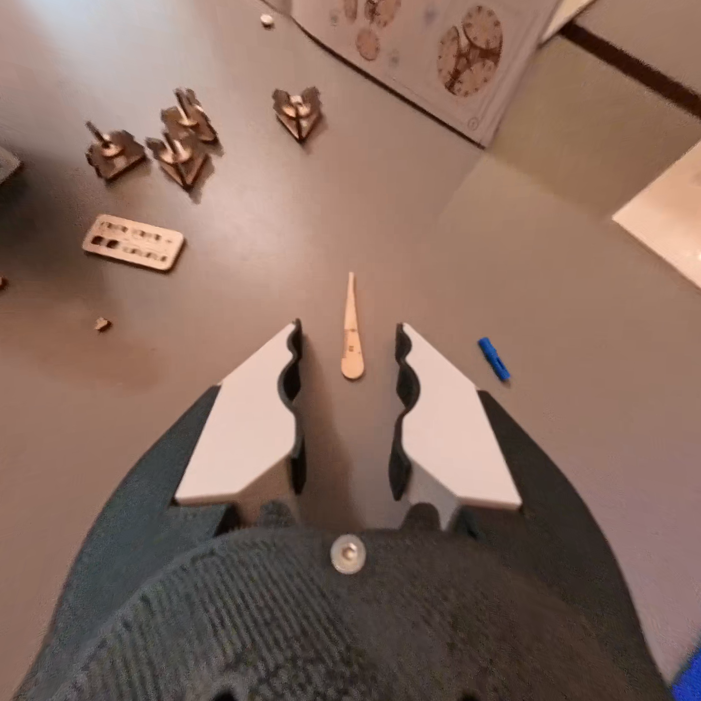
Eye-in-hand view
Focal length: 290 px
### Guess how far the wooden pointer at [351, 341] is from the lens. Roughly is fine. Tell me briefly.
The wooden pointer at [351, 341] is at a depth of 15 cm.

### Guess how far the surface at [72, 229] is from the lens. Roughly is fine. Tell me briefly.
The surface at [72, 229] is at a depth of 17 cm.

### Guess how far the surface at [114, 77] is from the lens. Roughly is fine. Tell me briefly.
The surface at [114, 77] is at a depth of 21 cm.

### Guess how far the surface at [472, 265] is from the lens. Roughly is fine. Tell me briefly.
The surface at [472, 265] is at a depth of 17 cm.

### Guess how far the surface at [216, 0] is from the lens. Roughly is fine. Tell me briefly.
The surface at [216, 0] is at a depth of 23 cm.

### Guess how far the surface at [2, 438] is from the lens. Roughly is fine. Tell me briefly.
The surface at [2, 438] is at a depth of 14 cm.

